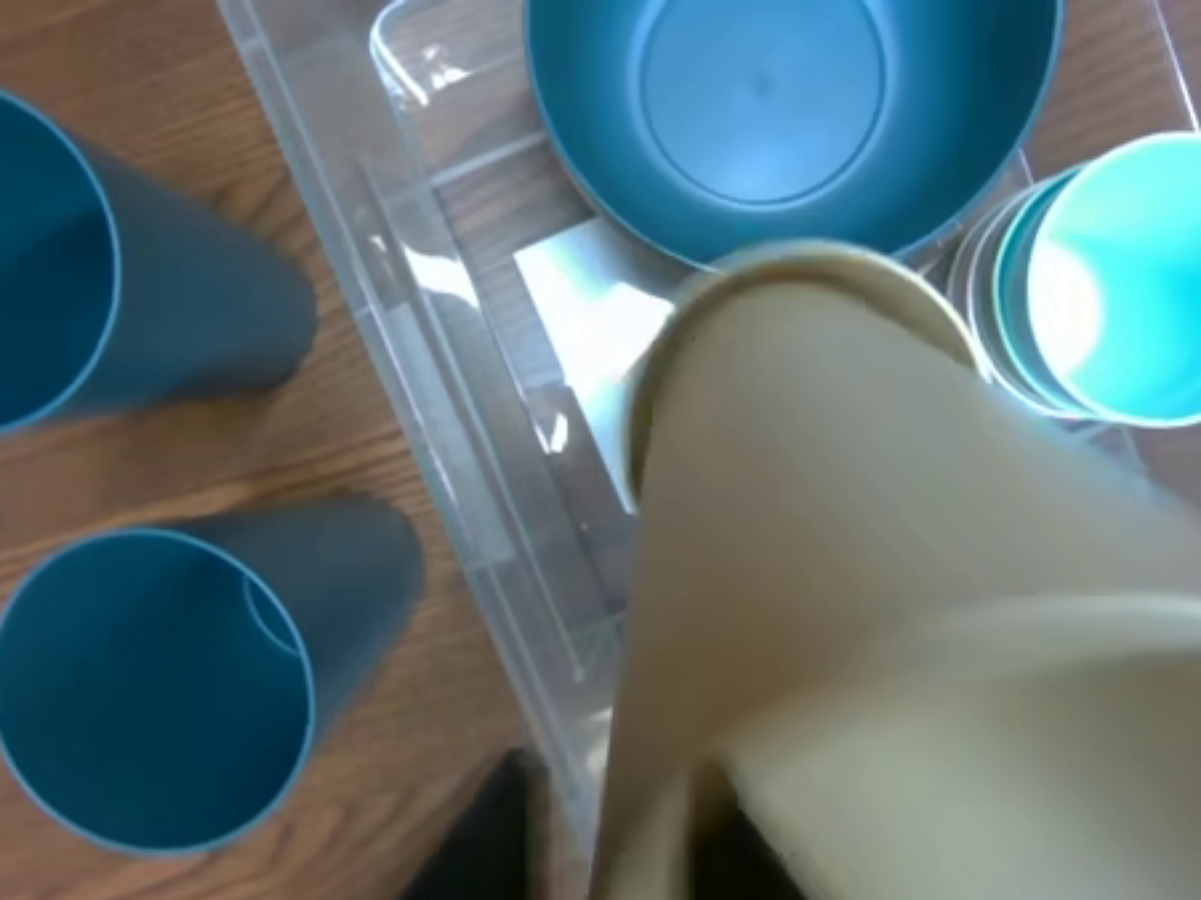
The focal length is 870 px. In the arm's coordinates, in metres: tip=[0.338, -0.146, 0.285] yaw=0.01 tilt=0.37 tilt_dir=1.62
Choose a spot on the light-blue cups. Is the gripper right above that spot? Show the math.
Light-blue cups: at (1170, 280)
Spot straight below the gripper: (623, 498)
Error right in the picture ≈ 0.173 m
Error up in the picture ≈ 0.082 m
Picture right, in the arm's axes = (cos(yaw), sin(yaw)) = (cos(0.01), sin(0.01)) = (1.000, 0.010)
Picture up, in the arm's axes = (-sin(yaw), cos(yaw)) = (-0.010, 1.000)
Move = error right · picture right + error up · picture up = 0.173 · (1.000, 0.010) + 0.082 · (-0.010, 1.000) = (0.172, 0.084) m
New position = tip + move = (0.338, -0.146) + (0.172, 0.084) = (0.510, -0.062) m
Distance to move = √(0.172² + 0.084²) = 0.191 m
Lined up (within 0.02 m)? 0.191 ≥ 0.02, so no
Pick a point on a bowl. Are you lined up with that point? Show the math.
Bowl: at (784, 121)
Spot straight below the gripper: (623, 498)
Error right in the picture ≈ 0.063 m
Error up in the picture ≈ 0.154 m
Picture right, in the arm's axes = (cos(yaw), sin(yaw)) = (cos(0.01), sin(0.01)) = (1.000, 0.010)
Picture up, in the arm's axes = (-sin(yaw), cos(yaw)) = (-0.010, 1.000)
Move = error right · picture right + error up · picture up = 0.063 · (1.000, 0.010) + 0.154 · (-0.010, 1.000) = (0.061, 0.155) m
New position = tip + move = (0.338, -0.146) + (0.061, 0.155) = (0.399, 0.009) m
Distance to move = √(0.061² + 0.155²) = 0.167 m
Lined up (within 0.02 m)? 0.167 ≥ 0.02, so no
